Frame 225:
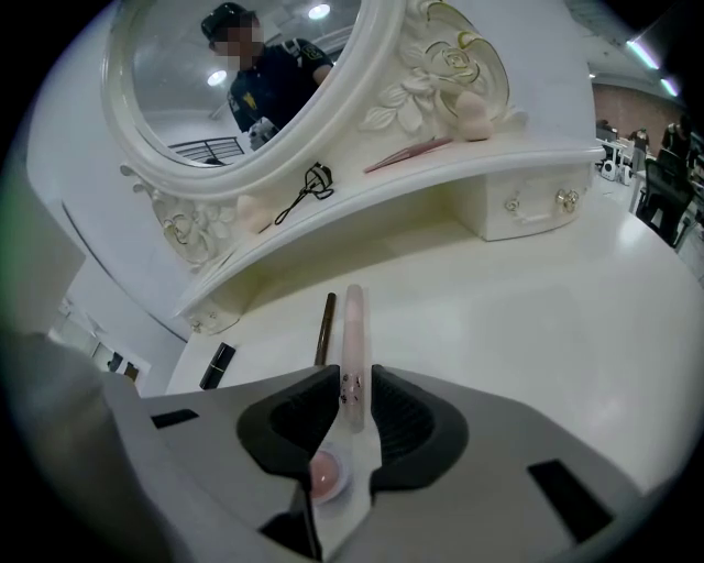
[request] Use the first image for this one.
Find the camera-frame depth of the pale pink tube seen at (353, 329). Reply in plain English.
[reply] I'd estimate 14.2 centimetres.
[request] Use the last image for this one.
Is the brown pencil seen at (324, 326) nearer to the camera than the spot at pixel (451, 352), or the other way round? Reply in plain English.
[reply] The spot at pixel (451, 352) is closer.
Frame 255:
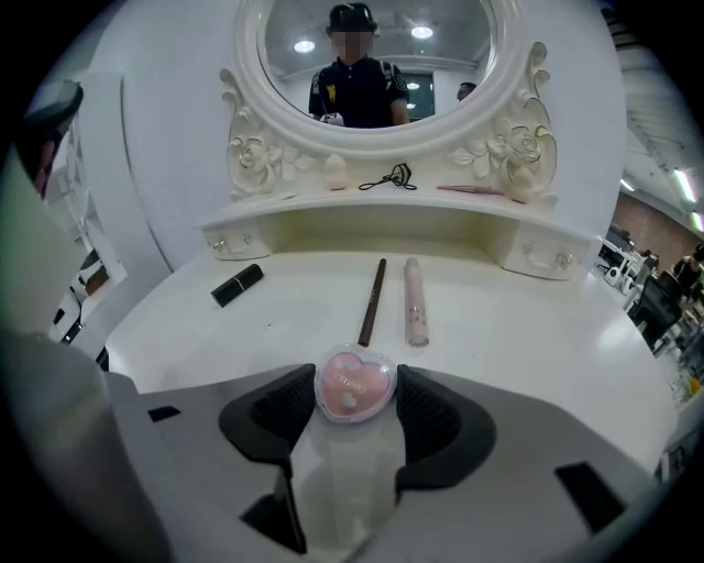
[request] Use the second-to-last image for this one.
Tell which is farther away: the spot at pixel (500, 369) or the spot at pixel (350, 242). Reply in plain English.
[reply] The spot at pixel (350, 242), by depth.
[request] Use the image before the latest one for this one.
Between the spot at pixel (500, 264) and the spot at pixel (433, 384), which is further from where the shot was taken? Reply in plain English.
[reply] The spot at pixel (500, 264) is more distant.
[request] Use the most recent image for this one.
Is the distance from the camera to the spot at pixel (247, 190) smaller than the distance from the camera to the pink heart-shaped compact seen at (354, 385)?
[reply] No.
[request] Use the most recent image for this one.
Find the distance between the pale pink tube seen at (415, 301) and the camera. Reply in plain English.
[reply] Estimated at 15.2 centimetres.
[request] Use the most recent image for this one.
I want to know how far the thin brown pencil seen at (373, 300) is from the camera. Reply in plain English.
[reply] Approximately 16.9 centimetres.
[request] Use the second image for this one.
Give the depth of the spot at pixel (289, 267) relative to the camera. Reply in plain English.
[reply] Estimated at 25.1 centimetres.
